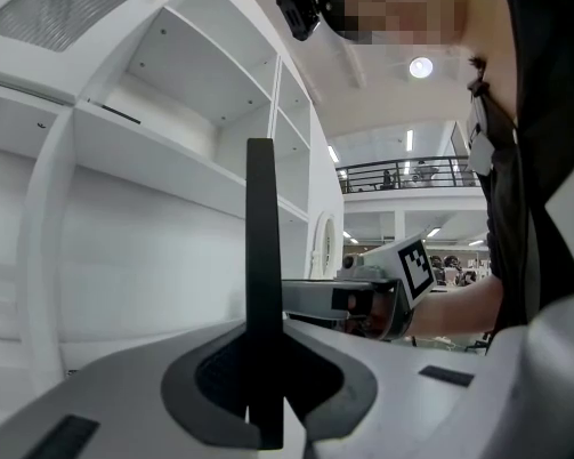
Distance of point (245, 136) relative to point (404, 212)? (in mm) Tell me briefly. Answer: The straight-line distance between point (404, 212) and point (245, 136) is 3981 mm.
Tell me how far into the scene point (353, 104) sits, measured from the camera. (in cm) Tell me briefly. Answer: Point (353, 104) lies at roughly 410.2 cm from the camera.
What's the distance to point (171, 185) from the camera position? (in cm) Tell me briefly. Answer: Point (171, 185) has a depth from the camera of 36.1 cm.
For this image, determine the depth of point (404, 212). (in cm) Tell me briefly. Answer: From the lens, point (404, 212) is about 345.2 cm away.
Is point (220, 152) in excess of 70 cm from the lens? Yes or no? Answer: No.
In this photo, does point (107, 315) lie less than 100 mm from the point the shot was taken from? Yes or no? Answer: No.
